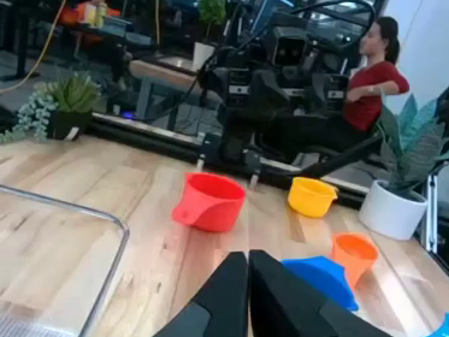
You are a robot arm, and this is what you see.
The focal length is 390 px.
1. Camera view: the red cup at (x=208, y=208) left or right of the gripper?
Left.
2. Along the approach axis only, how far from the fingertips to the red cup at (x=208, y=208), in millimetres?
371 mm.
